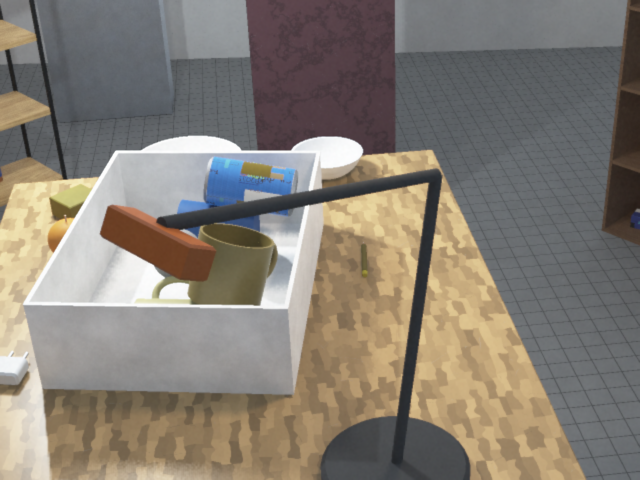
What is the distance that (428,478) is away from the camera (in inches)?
40.30

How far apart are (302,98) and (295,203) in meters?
2.012

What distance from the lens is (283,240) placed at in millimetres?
1476

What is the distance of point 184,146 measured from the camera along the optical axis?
1.680 meters

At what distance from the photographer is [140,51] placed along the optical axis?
3664 mm

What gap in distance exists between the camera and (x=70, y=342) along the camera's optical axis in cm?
116.6

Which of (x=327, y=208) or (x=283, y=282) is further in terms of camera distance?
(x=327, y=208)

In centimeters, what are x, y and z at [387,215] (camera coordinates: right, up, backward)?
(10.2, 3.7, -153.3)

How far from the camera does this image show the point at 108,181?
1.438 meters

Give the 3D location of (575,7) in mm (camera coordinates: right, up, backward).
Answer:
(1041, 948, -4150)

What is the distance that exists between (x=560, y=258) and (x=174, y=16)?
2.131 m

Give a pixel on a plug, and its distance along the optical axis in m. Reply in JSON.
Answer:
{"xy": [13, 369], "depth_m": 1.208}

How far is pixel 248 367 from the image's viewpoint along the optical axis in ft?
3.809

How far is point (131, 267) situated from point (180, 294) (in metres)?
0.107

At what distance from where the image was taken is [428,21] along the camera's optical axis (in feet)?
13.771

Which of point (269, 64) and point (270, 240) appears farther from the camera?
point (269, 64)

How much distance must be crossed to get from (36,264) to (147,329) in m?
0.377

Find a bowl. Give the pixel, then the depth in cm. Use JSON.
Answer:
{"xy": [333, 154], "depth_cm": 169.4}
